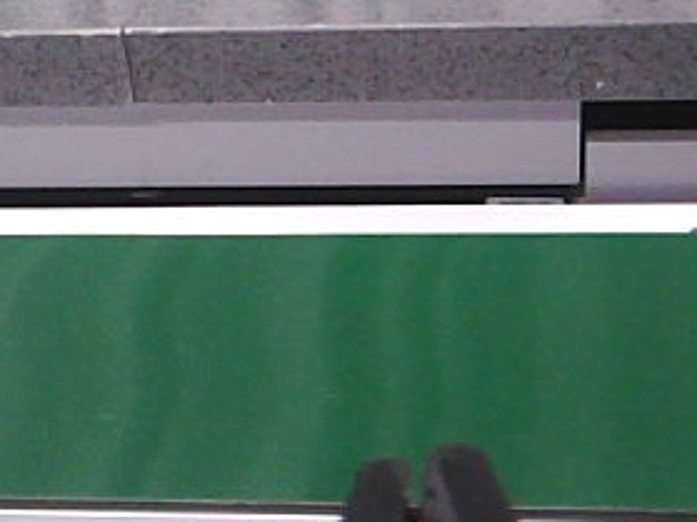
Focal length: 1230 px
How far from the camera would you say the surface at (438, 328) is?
14.9in.
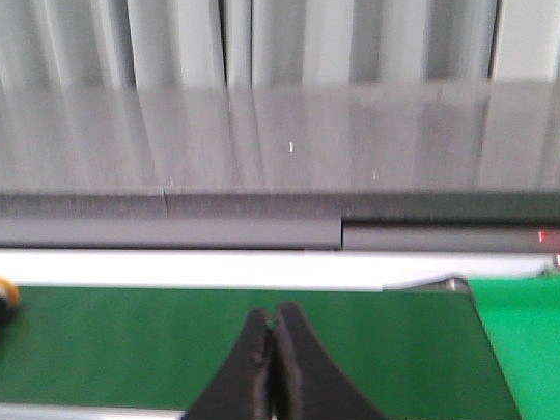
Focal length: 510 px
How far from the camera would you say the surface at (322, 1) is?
44.5in.
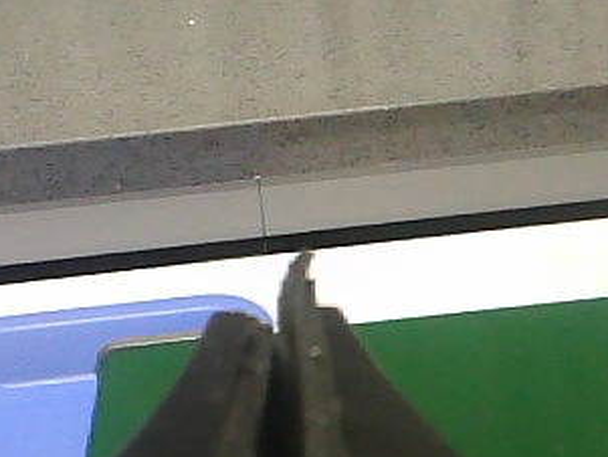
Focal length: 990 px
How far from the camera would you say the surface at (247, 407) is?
3.9in.
